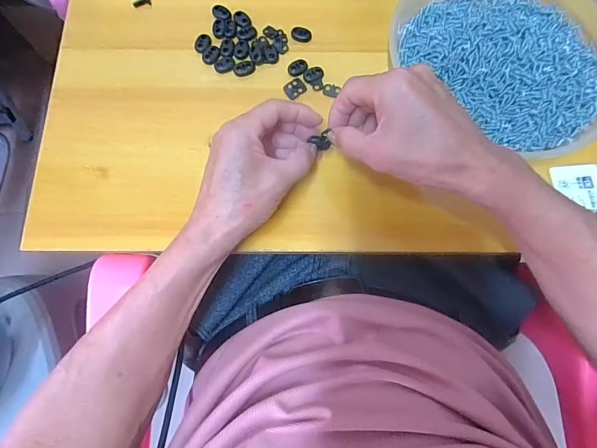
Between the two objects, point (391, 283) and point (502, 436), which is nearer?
point (502, 436)

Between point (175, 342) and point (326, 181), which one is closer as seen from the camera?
point (175, 342)

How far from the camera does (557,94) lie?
0.341 meters

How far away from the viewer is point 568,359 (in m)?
0.335

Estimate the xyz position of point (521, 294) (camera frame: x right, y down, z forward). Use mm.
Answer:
(213, 67, 347)

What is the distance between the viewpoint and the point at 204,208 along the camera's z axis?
28.2 centimetres

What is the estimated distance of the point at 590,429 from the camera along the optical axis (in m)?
0.316

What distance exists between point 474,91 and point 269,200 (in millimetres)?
236

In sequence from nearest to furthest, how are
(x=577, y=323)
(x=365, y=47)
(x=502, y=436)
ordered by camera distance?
(x=502, y=436), (x=577, y=323), (x=365, y=47)

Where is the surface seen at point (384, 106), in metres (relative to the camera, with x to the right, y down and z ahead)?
(0.062, -0.084, 0.259)

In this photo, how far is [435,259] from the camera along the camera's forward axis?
35.4cm

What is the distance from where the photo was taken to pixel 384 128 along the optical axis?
265 millimetres

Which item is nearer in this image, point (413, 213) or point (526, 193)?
point (526, 193)

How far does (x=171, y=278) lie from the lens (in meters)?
0.267

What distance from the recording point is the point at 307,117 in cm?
31.0

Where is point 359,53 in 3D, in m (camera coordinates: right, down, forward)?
(0.065, -0.180, 0.385)

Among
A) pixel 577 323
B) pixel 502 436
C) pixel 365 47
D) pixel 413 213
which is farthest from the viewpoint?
pixel 365 47

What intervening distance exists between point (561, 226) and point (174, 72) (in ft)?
1.217

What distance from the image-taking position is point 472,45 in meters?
0.353

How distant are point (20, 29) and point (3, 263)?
1.834 ft

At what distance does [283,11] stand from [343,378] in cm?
37.6

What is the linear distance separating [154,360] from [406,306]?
20.4 centimetres

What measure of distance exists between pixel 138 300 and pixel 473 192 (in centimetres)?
25.4
